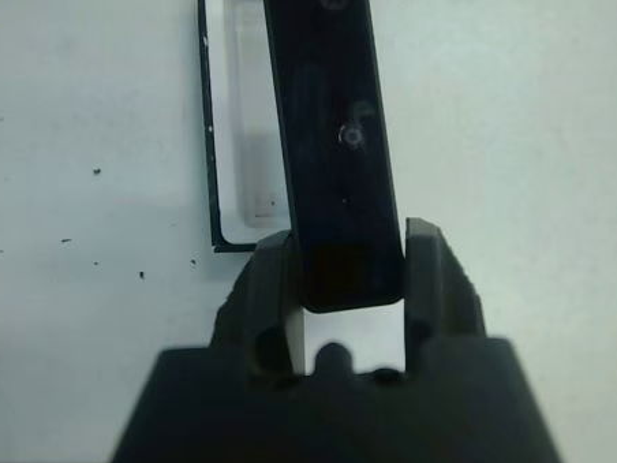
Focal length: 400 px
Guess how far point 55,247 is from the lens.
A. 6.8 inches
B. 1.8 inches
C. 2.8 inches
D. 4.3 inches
A
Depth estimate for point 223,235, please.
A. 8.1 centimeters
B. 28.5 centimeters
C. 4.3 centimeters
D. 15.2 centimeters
D
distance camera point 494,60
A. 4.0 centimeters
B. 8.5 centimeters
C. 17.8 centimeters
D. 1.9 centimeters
C
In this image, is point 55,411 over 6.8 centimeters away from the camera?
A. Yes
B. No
A
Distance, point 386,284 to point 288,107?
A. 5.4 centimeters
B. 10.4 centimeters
A
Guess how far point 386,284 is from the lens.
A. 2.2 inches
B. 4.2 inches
B
